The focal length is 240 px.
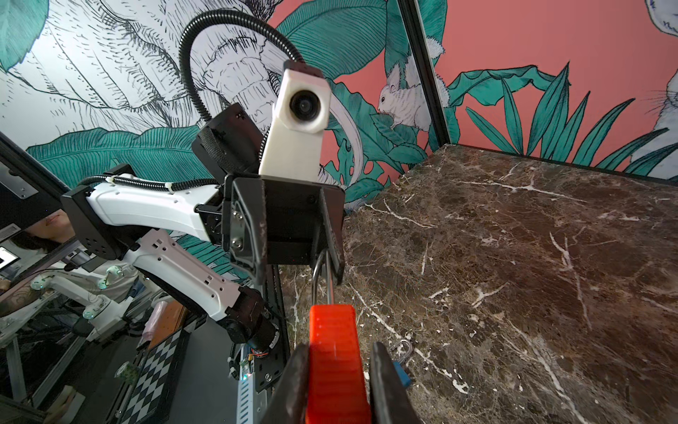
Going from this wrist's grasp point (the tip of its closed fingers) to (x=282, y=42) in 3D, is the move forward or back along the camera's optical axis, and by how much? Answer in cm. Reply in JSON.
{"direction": "forward", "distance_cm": 7.8}

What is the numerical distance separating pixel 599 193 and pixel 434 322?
0.373 metres

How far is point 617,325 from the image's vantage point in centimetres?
29.7

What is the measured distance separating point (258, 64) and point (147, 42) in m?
0.240

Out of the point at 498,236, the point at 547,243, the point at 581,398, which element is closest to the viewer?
the point at 581,398

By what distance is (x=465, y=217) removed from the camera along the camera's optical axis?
0.545m

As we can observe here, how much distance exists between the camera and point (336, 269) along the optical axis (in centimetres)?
13.9

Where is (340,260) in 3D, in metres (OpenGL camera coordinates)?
(0.003, -0.022, -0.138)

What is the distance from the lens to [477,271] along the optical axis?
1.432ft

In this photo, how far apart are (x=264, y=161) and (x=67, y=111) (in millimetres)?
694

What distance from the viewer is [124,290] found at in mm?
1091

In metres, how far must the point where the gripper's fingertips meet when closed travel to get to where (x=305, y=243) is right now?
0.121

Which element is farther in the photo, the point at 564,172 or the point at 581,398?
the point at 564,172

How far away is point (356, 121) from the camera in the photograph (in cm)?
75.7

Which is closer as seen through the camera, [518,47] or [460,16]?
[518,47]

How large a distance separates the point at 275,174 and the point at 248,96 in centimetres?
56.0

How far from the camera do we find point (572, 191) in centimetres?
45.8

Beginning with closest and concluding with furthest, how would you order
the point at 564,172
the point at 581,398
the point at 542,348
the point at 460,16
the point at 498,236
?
1. the point at 581,398
2. the point at 542,348
3. the point at 498,236
4. the point at 564,172
5. the point at 460,16

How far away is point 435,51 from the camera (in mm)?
701

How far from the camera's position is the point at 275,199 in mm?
190

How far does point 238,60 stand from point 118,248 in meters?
0.490

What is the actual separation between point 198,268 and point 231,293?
7.8 cm

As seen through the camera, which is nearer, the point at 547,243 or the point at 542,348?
the point at 542,348

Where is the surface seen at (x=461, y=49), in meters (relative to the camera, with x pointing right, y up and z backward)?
(0.331, 0.420, -0.625)

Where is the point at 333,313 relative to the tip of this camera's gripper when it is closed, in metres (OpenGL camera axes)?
(0.000, 0.014, -0.006)

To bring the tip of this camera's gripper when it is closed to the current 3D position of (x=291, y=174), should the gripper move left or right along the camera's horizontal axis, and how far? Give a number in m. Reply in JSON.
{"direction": "left", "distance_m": 0.036}

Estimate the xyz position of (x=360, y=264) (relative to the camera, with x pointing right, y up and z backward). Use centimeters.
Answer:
(6.2, -10.7, -60.5)
